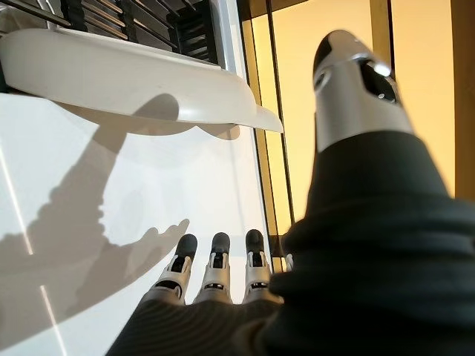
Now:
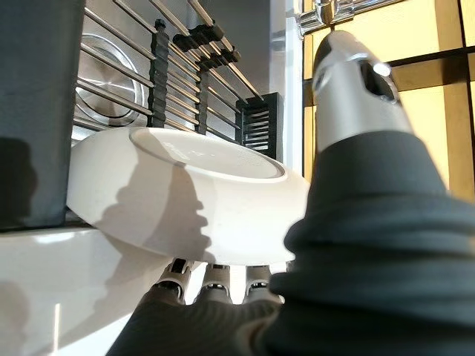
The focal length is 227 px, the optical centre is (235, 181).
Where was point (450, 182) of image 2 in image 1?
hidden
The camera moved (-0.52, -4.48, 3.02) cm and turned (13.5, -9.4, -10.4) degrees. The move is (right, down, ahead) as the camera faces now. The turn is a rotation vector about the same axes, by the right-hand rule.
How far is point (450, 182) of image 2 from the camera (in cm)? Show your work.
Same point in image 1: hidden, so can't triangulate
Depth ~ 46.1 cm
